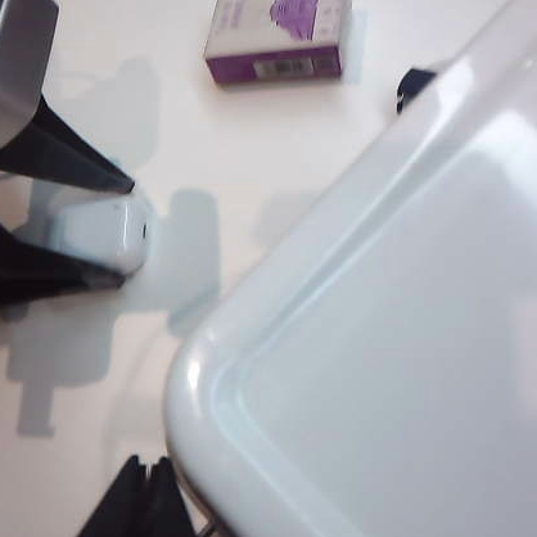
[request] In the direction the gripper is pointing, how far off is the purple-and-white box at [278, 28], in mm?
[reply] roughly 270 mm
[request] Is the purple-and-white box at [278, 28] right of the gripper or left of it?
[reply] right
